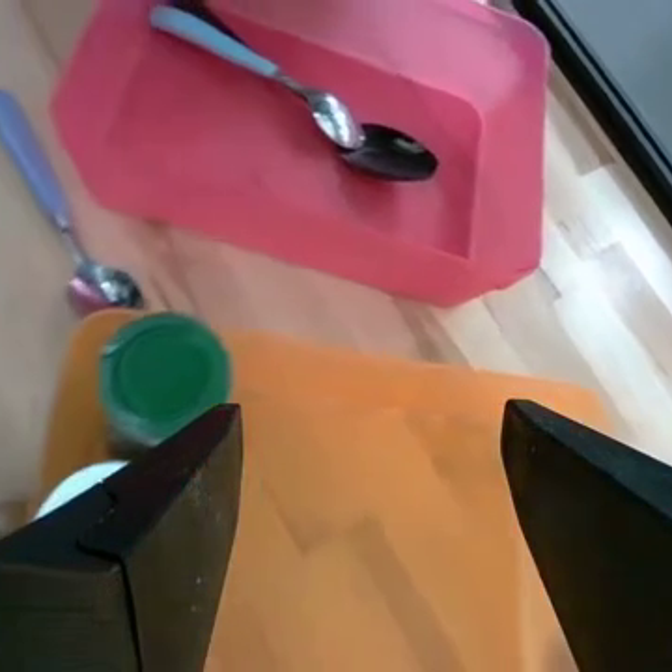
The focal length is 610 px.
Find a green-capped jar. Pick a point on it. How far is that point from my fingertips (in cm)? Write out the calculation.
Where the fingertips would meet: pixel (389, 436), depth ≈ 10.9 cm
Green-capped jar: pixel (165, 372), depth ≈ 20.6 cm
Ahead = object depth - fingertip depth = 20.6 - 10.9 = 9.7 cm
Right of the fingertips ≈ -6.7 cm
Down from the fingertips ≈ -0.5 cm
Straight-line distance = sqrt(ahead^2 + right^2 + down^2) = sqrt(9.7^2 + (-6.7)^2 + (-0.5)^2) = 11.8 cm
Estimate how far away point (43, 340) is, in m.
0.30
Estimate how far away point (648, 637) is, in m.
0.07
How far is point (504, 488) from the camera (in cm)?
34.4
